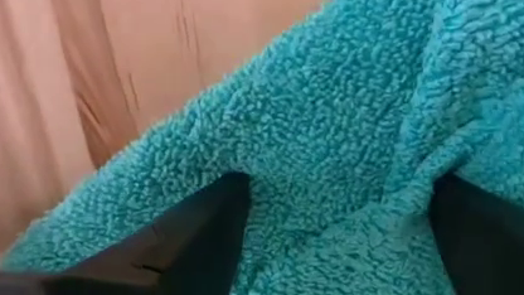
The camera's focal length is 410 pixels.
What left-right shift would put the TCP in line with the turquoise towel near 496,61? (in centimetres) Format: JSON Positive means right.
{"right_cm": 3.1}
